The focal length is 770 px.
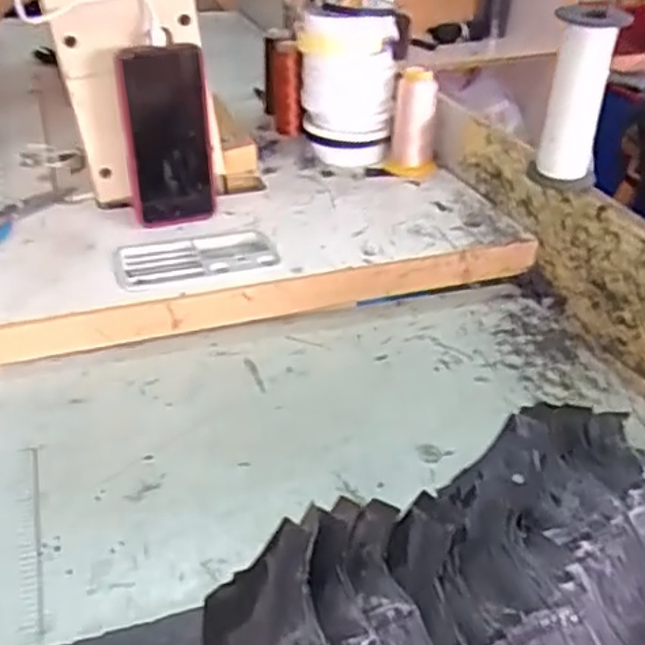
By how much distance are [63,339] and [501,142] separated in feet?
1.49

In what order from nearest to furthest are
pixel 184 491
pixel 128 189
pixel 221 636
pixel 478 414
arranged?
pixel 221 636
pixel 184 491
pixel 478 414
pixel 128 189

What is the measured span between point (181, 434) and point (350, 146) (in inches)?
18.38

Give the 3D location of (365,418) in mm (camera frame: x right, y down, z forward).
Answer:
(32, 72, 578)

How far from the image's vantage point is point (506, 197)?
0.78m

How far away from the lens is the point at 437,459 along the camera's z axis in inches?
21.59

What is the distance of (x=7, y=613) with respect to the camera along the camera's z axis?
0.43m

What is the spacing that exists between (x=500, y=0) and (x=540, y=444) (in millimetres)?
1941

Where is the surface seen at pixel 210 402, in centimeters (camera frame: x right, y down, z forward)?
(-8.7, 6.2, 60.1)

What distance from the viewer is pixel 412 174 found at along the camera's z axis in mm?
893

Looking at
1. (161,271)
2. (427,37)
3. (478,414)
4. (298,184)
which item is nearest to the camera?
(478,414)

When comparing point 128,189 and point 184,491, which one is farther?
point 128,189

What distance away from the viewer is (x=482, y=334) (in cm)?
69.2

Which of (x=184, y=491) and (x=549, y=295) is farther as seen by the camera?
(x=549, y=295)

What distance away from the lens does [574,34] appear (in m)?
0.60

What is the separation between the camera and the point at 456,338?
68.0 cm

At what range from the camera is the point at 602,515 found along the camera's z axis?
41.7 centimetres

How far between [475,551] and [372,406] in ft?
0.67

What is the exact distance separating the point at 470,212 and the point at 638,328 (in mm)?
228

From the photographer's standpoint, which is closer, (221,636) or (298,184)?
(221,636)

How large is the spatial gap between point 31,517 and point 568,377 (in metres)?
0.42

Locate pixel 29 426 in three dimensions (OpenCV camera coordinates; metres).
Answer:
(-0.214, 0.076, 0.568)

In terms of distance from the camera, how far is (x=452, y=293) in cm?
75.2
